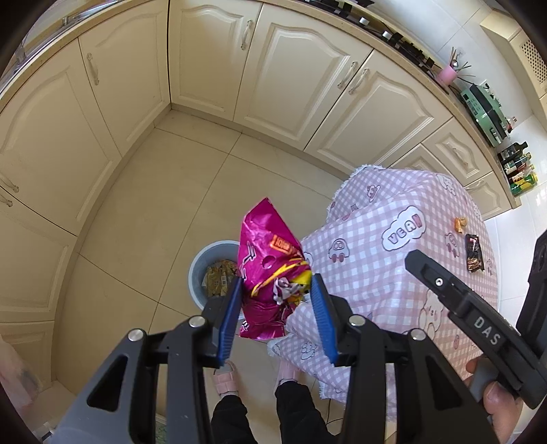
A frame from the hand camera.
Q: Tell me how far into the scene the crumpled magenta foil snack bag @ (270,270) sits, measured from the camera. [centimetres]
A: 11.1 centimetres
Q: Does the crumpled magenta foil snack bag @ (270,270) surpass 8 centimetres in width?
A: no
